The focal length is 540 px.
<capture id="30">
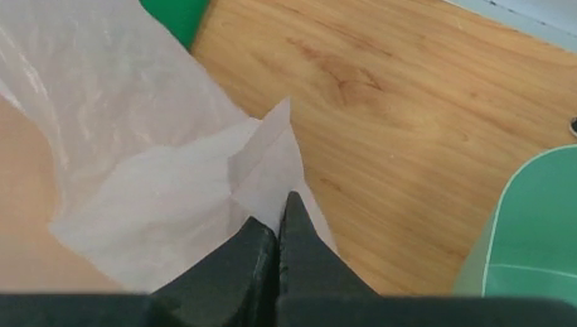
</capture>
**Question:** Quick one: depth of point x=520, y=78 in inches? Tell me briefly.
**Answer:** Roughly 22.6 inches from the viewpoint.

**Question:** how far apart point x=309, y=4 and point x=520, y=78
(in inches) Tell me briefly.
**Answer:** About 10.2 inches.

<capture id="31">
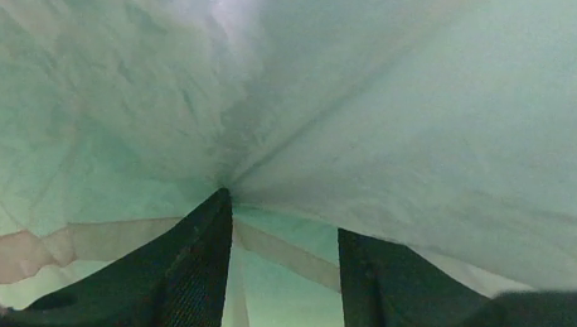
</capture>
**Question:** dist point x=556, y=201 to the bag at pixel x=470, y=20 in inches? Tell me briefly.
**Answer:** About 2.0 inches.

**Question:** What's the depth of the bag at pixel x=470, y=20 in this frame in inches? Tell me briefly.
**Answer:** It's roughly 4.3 inches from the lens.

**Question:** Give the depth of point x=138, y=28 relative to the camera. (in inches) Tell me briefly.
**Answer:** Approximately 4.6 inches.

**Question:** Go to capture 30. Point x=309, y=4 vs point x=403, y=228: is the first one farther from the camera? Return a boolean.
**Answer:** True

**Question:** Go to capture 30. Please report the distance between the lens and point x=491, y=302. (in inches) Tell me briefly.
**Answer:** Somewhere near 1.3 inches.

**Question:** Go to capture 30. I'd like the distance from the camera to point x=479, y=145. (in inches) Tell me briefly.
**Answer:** Around 21.9 inches.

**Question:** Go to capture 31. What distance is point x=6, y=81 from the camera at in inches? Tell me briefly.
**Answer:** Estimated at 5.0 inches.

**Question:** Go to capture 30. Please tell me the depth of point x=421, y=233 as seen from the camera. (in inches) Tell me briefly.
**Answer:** About 21.1 inches from the camera.

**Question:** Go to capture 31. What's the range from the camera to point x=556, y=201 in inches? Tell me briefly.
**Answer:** Estimated at 5.0 inches.

